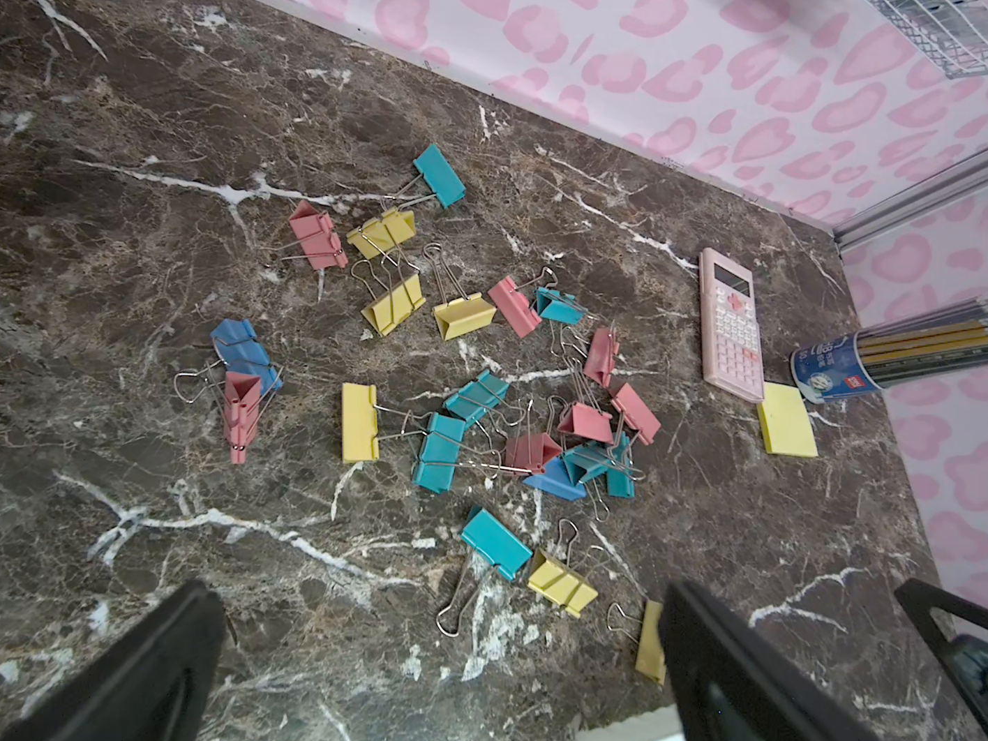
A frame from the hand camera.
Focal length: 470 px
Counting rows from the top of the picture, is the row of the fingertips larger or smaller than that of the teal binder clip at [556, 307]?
Larger.
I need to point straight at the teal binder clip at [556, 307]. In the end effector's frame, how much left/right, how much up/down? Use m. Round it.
Right 0.11 m / down 0.08 m.
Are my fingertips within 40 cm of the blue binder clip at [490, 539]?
Yes.
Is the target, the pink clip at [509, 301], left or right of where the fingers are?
Right.
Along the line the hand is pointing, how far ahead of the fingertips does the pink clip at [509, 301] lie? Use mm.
326 mm.
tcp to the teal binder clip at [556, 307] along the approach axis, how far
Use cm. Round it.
34 cm.
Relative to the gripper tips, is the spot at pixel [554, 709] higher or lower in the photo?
Lower.
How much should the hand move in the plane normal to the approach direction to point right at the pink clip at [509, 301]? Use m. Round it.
Right 0.06 m / down 0.07 m.
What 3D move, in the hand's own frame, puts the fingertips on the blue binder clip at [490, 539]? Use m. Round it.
Right 0.04 m / down 0.19 m / forward 0.19 m.
